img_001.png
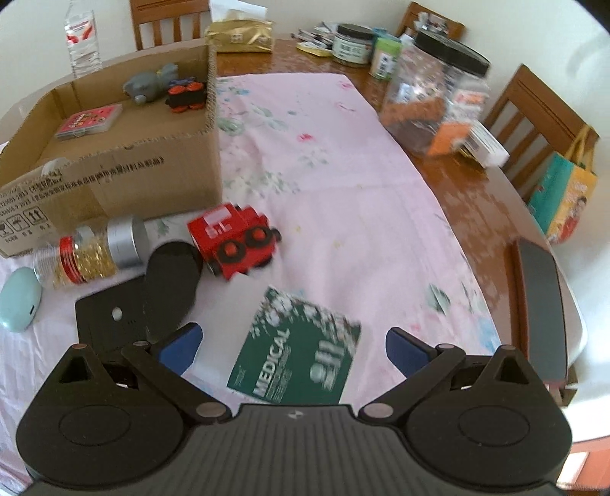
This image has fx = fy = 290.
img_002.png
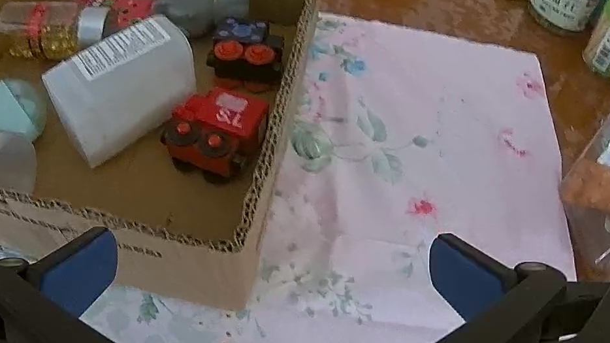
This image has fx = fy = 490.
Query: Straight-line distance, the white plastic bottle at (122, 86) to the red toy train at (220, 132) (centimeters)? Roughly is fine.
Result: Approximately 6 centimeters.
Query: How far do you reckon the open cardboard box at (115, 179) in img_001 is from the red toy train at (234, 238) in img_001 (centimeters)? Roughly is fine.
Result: My estimate is 10 centimeters.
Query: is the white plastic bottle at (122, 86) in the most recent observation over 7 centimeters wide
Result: Yes.
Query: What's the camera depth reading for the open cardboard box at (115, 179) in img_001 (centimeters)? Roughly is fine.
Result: Approximately 16 centimeters.
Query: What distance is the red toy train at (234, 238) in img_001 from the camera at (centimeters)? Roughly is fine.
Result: 18 centimeters or so.
